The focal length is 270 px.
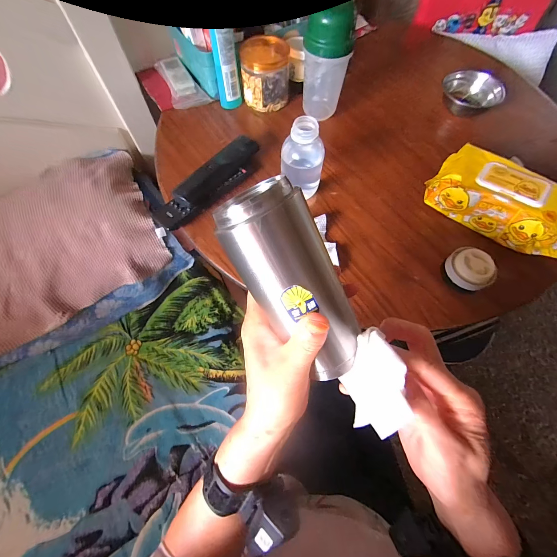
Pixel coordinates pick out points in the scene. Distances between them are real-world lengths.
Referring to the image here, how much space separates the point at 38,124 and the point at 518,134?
1.130 metres

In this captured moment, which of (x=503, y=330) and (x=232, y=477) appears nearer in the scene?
(x=232, y=477)

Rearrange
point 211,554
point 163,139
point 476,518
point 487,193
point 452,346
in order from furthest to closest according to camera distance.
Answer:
point 452,346, point 163,139, point 487,193, point 211,554, point 476,518

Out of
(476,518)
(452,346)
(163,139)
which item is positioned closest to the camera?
(476,518)

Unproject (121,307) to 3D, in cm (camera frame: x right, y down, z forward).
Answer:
(-38.9, 7.1, 65.9)

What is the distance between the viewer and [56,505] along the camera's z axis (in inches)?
20.35

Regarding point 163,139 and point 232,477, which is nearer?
point 232,477

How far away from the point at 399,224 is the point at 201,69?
1.684 feet

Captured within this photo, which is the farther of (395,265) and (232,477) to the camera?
(395,265)

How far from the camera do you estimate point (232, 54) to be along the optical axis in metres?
0.497

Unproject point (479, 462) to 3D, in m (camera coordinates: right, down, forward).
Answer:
(0.141, 0.130, 0.187)

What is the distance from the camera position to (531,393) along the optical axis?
1056 mm

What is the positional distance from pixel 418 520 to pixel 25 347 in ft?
2.534

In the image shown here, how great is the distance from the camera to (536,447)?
0.971m

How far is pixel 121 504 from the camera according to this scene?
530mm

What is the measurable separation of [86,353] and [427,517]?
0.708m

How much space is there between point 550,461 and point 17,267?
1.703 meters

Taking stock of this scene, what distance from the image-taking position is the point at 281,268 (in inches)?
7.48

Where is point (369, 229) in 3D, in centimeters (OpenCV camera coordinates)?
(16.0, -8.7, 47.0)

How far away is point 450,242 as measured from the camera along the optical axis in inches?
18.57

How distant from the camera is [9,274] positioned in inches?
21.59

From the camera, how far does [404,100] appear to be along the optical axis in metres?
0.622

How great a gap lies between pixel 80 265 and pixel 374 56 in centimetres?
86.8
